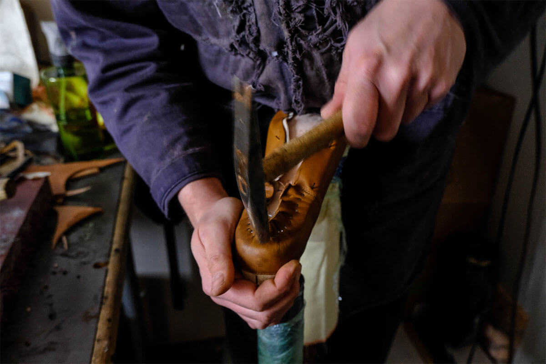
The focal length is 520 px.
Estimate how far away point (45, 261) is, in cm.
61.1
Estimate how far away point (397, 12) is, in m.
0.453
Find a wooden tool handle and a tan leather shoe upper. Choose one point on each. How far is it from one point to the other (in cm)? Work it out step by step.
Wooden tool handle: at (302, 147), depth ≈ 43.3 cm
Tan leather shoe upper: at (289, 201), depth ≈ 44.6 cm
Difference across the image ≈ 4.8 cm
Depth difference = 44.6 − 43.3 = 1.3 cm
Total distance = √(difference across the image² + depth difference²) = √(4.8² + 1.3²) = 5.0 cm
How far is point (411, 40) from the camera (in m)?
0.449
